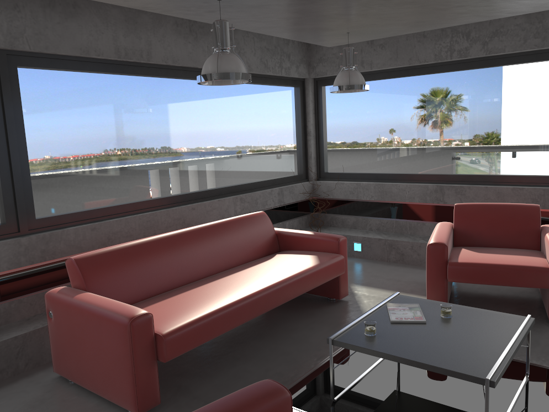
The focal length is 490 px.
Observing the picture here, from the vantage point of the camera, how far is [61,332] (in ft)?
11.2

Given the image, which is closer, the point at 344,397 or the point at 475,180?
the point at 344,397

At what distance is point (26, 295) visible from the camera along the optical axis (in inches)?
158

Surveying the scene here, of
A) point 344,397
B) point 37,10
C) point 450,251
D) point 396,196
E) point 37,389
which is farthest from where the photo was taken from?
point 396,196

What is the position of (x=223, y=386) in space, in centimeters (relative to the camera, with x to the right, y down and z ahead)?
(-35, 124, 338)

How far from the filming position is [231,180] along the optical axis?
610cm

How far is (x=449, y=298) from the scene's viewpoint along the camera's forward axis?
487 centimetres

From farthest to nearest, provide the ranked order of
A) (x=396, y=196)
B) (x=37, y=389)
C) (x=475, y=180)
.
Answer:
(x=396, y=196) > (x=475, y=180) > (x=37, y=389)

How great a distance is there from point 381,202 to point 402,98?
1396mm

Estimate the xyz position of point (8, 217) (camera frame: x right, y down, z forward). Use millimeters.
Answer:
(-2159, 96, 3966)

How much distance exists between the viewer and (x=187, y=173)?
552 cm

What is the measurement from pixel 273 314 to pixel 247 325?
1.12 feet

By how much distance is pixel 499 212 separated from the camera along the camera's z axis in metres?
4.92

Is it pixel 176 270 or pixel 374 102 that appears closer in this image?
pixel 176 270

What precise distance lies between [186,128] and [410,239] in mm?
3062

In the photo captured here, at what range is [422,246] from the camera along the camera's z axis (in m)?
5.96

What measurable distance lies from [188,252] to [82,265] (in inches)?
37.8

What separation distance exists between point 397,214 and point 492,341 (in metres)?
3.68

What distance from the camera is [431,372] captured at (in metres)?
3.44

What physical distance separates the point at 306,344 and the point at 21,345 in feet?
7.18

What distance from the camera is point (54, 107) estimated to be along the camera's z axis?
4273 millimetres

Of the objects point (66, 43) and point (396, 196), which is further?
point (396, 196)

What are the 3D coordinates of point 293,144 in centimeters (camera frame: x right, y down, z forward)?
(28, -88, 709)
